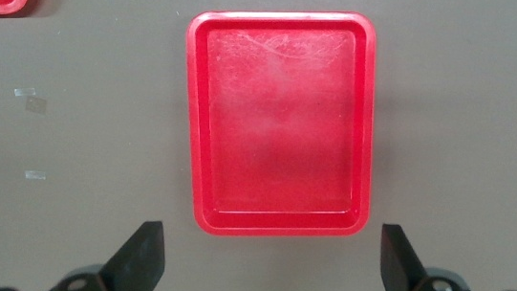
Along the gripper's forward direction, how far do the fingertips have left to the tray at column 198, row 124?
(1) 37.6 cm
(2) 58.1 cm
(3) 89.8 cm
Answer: 1
